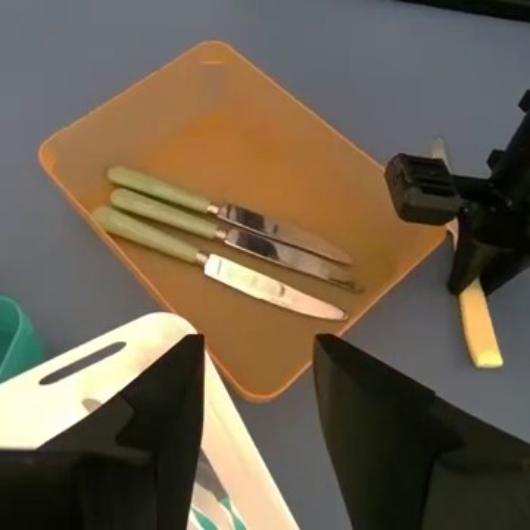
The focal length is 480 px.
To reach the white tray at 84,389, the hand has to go left.
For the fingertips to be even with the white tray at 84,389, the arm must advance 16 centimeters.
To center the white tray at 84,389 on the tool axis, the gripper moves 9 centimeters to the left and 12 centimeters down.
